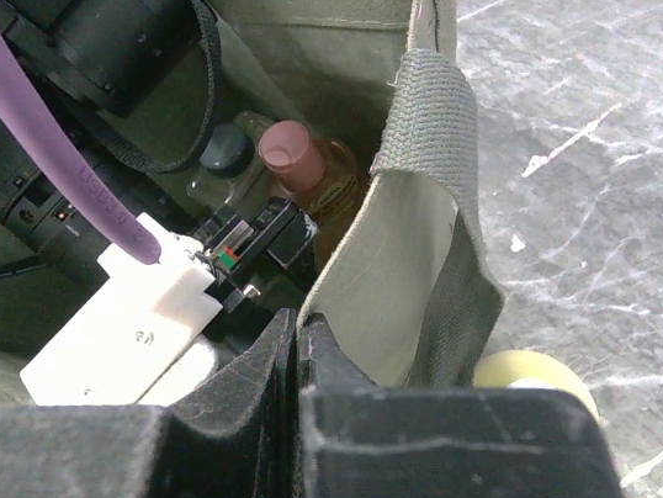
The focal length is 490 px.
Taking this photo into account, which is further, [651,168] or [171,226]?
[651,168]

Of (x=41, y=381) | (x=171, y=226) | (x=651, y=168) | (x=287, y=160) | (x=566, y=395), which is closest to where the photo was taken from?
(x=566, y=395)

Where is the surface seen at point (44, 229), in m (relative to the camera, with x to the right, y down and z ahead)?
(-0.111, -0.007, 0.185)

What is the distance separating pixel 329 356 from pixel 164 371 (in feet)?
0.172

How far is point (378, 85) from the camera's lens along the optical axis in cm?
22.8

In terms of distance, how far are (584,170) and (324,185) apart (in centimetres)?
26.1

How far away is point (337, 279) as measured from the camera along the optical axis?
0.446 feet

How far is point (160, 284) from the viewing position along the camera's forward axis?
0.357ft

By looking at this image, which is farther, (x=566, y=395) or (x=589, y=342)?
(x=589, y=342)

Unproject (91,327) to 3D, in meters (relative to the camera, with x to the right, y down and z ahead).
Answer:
(-0.067, 0.022, 0.133)

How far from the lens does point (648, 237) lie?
1.273ft

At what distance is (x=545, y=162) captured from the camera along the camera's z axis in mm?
435

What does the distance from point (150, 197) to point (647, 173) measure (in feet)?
1.301

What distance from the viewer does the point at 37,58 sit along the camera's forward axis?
177 millimetres

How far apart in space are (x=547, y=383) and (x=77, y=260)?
0.241 meters

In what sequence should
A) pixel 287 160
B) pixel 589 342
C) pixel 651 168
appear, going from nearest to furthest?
pixel 287 160 → pixel 589 342 → pixel 651 168

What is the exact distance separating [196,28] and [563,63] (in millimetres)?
391

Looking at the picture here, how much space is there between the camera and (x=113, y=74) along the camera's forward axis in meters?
0.187

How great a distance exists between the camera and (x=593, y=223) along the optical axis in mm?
404

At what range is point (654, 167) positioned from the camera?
406 millimetres

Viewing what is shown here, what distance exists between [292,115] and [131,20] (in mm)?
137

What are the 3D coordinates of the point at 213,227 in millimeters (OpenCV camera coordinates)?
(-47, -9, 193)

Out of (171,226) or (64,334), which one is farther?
(171,226)
